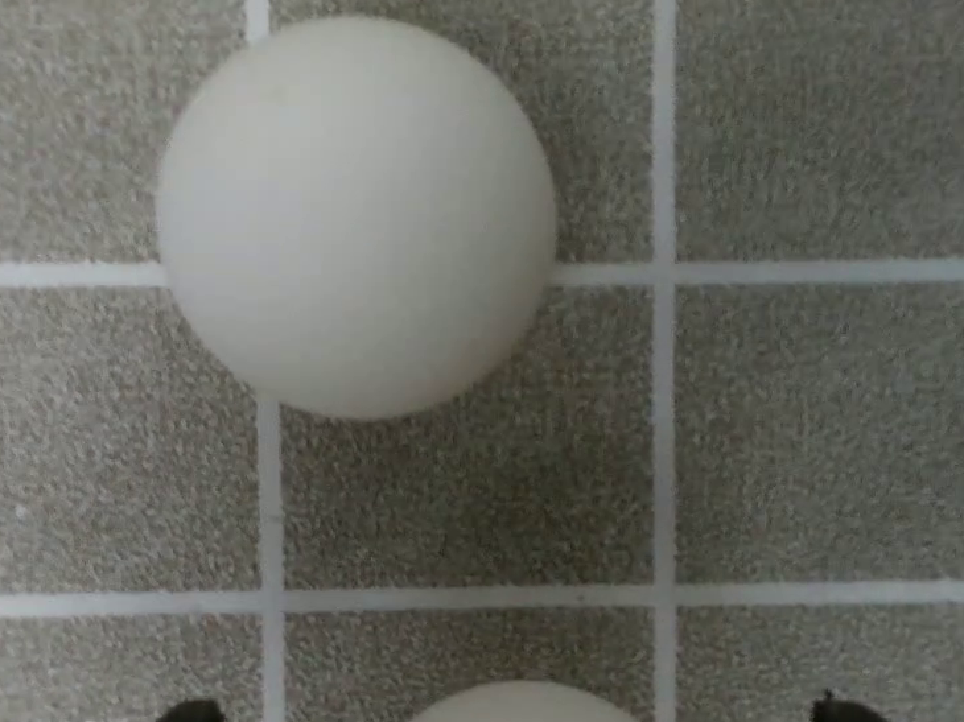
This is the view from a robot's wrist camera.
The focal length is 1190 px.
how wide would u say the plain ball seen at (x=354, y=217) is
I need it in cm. 3.9 centimeters
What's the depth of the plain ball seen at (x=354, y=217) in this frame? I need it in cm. 10.8 centimeters
